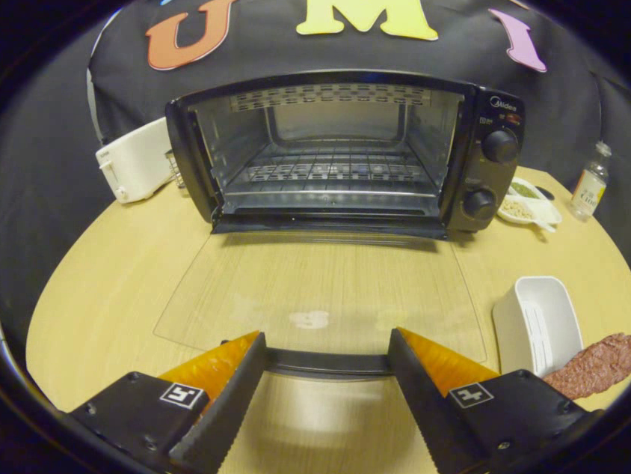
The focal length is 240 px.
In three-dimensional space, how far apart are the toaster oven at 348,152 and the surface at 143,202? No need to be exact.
43 centimetres or so.
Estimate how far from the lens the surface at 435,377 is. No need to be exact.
It's roughly 8 centimetres from the lens.
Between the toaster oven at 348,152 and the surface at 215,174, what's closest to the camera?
That's the surface at 215,174.
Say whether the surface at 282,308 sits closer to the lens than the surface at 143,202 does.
yes
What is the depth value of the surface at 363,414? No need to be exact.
I'd estimate 12 centimetres.
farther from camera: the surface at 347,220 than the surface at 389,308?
yes
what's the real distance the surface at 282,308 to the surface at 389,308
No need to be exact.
Just about 9 centimetres.
